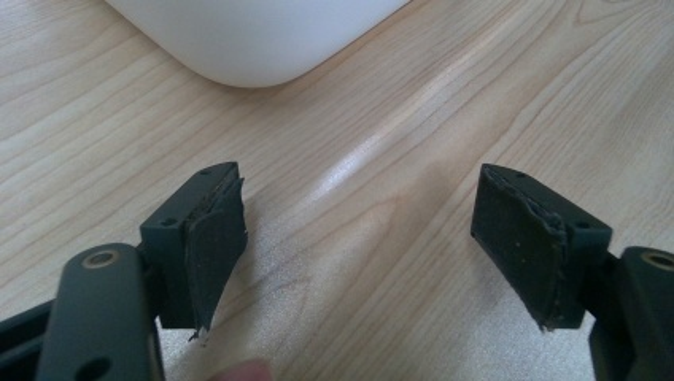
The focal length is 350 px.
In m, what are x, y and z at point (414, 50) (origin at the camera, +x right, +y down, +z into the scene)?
(0.033, -0.061, 0.149)

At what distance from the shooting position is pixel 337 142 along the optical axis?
126mm

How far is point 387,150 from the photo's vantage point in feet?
0.41

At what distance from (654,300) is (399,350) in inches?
2.44

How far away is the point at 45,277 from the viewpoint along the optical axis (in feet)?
0.32

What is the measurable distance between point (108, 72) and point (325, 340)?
0.12 metres

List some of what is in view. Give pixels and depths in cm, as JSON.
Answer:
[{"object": "white bin", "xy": [247, 38], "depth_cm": 10.3}]

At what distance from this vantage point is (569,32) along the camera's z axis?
0.542 ft

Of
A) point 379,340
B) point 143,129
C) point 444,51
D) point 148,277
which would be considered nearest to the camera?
point 148,277

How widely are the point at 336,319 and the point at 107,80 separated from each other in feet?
0.39

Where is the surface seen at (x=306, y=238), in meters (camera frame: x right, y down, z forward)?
(-0.010, 0.015, 0.110)

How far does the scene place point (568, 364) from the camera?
4.02 inches

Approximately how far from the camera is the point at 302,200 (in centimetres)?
11.5

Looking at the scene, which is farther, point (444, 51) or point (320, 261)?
point (444, 51)

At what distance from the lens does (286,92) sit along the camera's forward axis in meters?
0.13

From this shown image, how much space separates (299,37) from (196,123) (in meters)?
0.05

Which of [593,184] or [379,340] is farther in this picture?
[593,184]

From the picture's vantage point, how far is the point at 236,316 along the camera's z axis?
9.8 cm
